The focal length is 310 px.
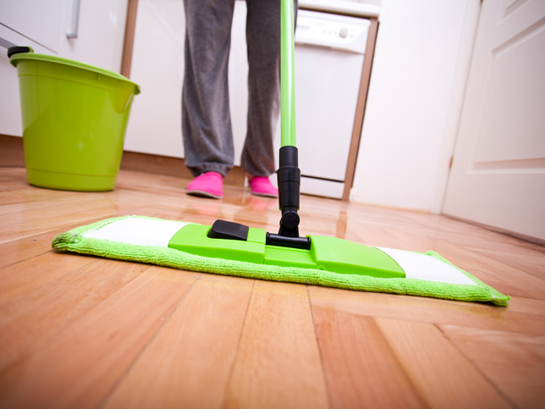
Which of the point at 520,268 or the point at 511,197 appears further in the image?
the point at 511,197

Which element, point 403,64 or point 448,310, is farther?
point 403,64

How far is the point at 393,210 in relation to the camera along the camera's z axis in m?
1.62

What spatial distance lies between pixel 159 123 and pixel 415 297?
1537 mm

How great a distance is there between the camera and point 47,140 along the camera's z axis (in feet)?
2.38

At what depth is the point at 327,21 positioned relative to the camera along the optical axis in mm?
1520

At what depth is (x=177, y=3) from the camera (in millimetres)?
1481

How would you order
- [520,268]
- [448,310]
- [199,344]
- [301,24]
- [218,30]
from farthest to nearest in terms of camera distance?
[301,24] → [218,30] → [520,268] → [448,310] → [199,344]

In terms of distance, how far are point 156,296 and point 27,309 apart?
0.30 ft

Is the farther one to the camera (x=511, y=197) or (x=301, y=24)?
(x=301, y=24)

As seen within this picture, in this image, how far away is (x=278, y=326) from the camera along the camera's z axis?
0.25m

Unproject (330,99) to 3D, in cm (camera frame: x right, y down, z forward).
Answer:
(30, -54, 160)

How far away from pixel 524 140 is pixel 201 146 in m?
1.14

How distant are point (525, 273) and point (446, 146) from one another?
1.23 m

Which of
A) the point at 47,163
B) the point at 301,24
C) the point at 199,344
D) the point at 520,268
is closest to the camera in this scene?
the point at 199,344

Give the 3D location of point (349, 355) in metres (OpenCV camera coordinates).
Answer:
(0.06, 0.11, 0.23)

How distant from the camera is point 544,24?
1125 millimetres

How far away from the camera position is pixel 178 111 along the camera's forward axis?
1.58 m

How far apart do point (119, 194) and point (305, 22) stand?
4.09 feet

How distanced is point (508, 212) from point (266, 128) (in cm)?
94

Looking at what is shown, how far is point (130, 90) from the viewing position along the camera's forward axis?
0.81 m

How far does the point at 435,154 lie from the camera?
1.63m

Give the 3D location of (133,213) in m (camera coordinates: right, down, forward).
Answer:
(-0.27, 0.02, 0.60)
